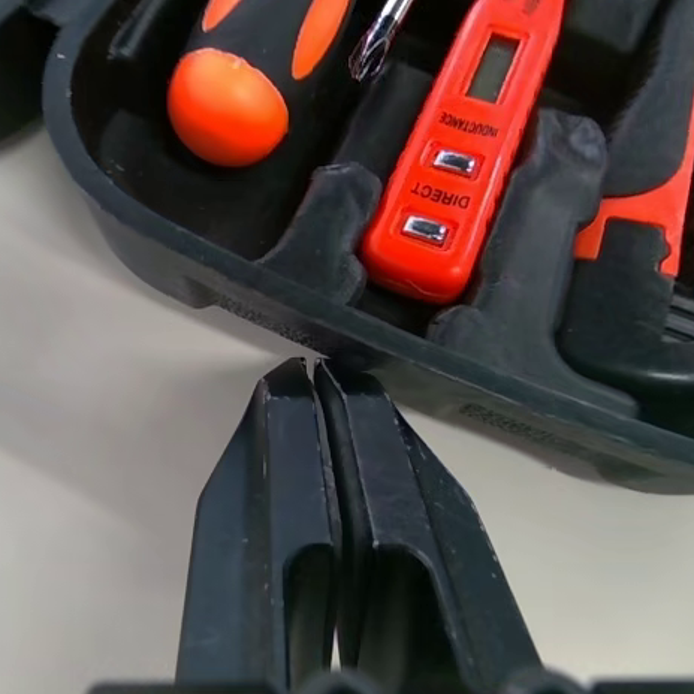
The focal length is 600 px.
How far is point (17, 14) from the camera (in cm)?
9.8
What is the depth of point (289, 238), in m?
0.098
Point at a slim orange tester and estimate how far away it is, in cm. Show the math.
Location: (425, 235)
Endpoints: (421, 116), (515, 154)
Span in the image = sqrt((515 - 421)**2 + (154 - 116)**2) = 101 px
Actual span ~ 1.8 cm
Distance from the camera = focal length * actual span / span in the image = 600 * 1.8 / 101 = 10.7 cm
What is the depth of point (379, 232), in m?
0.101
